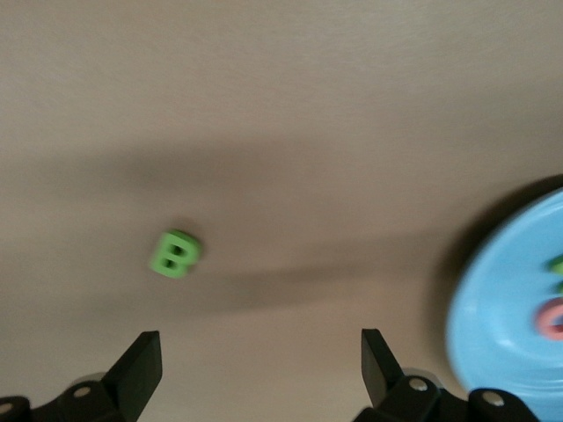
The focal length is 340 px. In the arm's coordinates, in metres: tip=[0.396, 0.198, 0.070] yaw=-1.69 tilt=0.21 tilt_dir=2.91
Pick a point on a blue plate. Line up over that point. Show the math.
Blue plate: pixel (497, 349)
Where the gripper would land: (269, 263)
Offset right in the image ~ 0.168 m
Offset up in the image ~ -0.069 m
Image right, in the arm's axes = (cos(yaw), sin(yaw)) = (cos(-1.69), sin(-1.69)) = (-0.119, -0.993)
Image up, in the arm's axes = (-sin(yaw), cos(yaw)) = (0.993, -0.119)
Move = offset right * image right + offset up * image up = 0.168 * (-0.119, -0.993) + (-0.069) * (0.993, -0.119) = (-0.089, -0.159) m
Target = tip + move = (0.396, 0.198) + (-0.089, -0.159) = (0.307, 0.039) m
Length of the move = sqrt((-0.089)**2 + (-0.159)**2) = 0.182 m
Lined up already (within 0.02 m)? 0.182 >= 0.02, so no
